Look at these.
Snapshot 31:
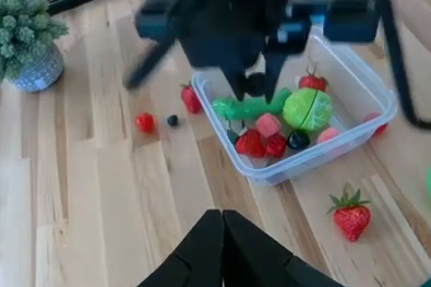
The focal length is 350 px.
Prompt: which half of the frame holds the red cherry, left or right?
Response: Left

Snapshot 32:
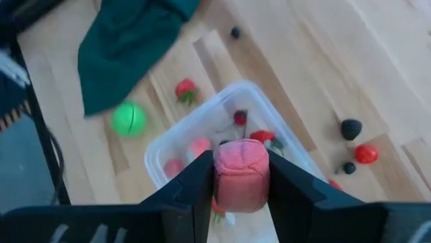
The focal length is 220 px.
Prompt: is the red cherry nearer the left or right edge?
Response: Right

